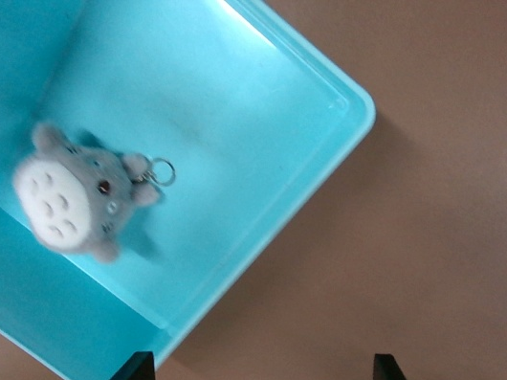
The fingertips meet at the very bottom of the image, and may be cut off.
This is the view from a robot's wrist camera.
To bring the tool in line with the plush toy seen at [75, 203], nudge it left.
The along-axis distance from the fingertips to the plush toy seen at [75, 203] works out to 4.9 inches.
According to the wrist camera, the plush toy seen at [75, 203] sits relative to the claw's center line at 2.9 inches up.
